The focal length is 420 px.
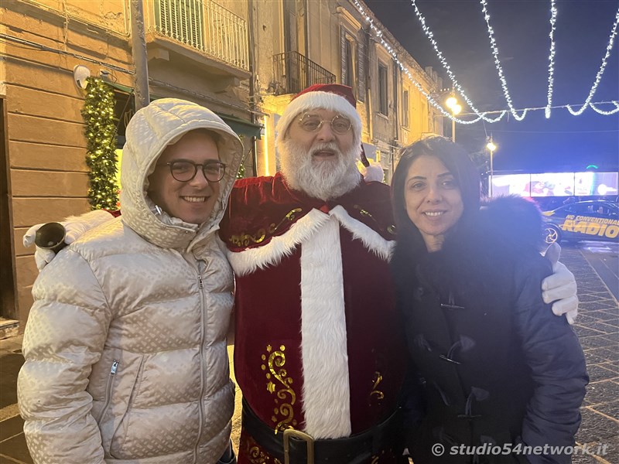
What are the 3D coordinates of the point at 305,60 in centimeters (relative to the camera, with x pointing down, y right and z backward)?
(-438, -11, -1082)

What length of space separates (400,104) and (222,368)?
1957 cm

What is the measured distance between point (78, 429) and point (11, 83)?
5482 mm

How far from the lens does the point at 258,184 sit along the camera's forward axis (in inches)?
84.4

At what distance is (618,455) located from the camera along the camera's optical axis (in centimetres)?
273

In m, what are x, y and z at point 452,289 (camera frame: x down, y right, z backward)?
(0.20, 0.51, -1.50)

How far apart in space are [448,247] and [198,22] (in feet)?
26.5

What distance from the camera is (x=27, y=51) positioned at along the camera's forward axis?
534cm

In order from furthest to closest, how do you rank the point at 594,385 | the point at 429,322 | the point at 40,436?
the point at 594,385, the point at 429,322, the point at 40,436

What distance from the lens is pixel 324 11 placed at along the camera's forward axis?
1255 centimetres

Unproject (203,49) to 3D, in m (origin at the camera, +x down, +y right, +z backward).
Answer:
(-3.51, -2.04, -8.16)

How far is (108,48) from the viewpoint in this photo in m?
6.48

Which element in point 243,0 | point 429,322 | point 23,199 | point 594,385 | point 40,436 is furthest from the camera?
point 243,0

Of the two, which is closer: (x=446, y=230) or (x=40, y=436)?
(x=40, y=436)

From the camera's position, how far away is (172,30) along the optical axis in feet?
24.8

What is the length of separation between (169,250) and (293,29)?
10920 millimetres

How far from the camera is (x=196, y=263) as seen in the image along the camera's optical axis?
5.15ft

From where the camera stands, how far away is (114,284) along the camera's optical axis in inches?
53.2

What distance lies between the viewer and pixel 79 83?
234 inches

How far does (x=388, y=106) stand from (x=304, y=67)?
812cm

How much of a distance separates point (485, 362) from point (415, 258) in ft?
1.44

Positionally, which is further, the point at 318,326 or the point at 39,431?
the point at 318,326

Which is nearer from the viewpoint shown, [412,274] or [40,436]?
[40,436]
